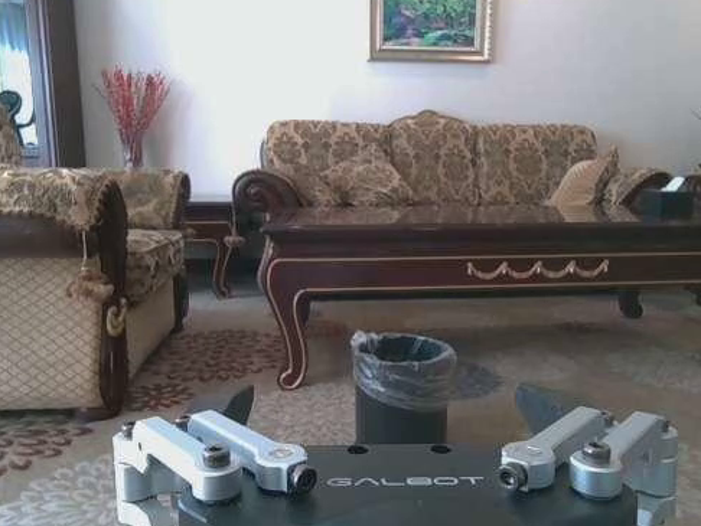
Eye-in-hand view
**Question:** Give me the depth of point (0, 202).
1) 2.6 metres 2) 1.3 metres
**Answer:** 2)

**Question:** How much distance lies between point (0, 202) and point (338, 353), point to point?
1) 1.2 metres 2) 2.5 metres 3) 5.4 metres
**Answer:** 1)

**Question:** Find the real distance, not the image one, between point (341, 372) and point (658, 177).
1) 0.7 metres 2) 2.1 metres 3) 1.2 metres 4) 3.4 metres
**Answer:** 2)

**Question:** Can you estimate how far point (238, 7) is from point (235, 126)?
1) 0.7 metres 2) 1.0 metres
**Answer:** 1)

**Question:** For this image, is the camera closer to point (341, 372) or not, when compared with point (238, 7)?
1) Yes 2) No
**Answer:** 1)

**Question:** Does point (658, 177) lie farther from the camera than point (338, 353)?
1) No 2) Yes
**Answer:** 2)

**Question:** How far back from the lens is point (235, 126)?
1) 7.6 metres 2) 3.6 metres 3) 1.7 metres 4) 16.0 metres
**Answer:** 2)

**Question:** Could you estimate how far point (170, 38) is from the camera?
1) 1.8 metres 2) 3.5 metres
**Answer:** 2)

